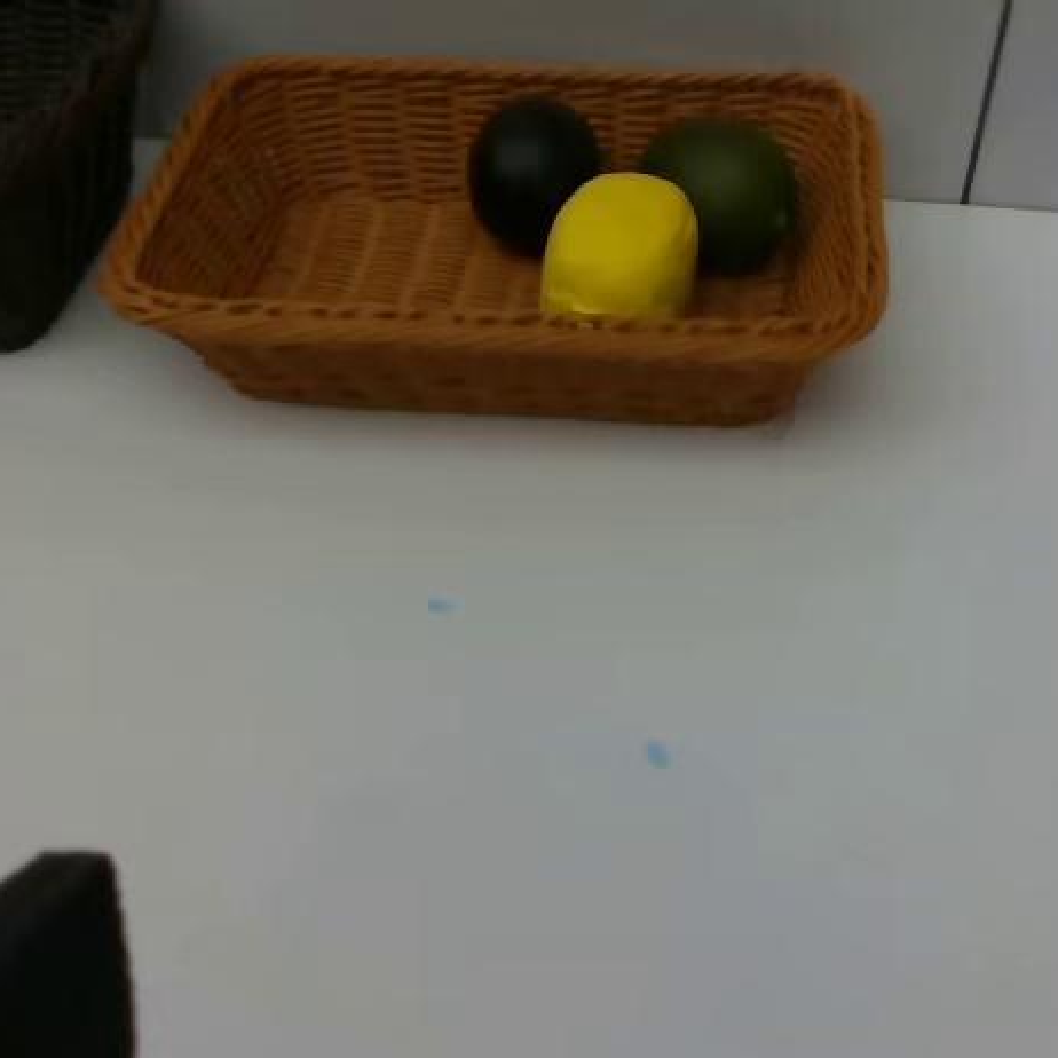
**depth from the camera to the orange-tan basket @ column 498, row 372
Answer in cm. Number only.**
51.7

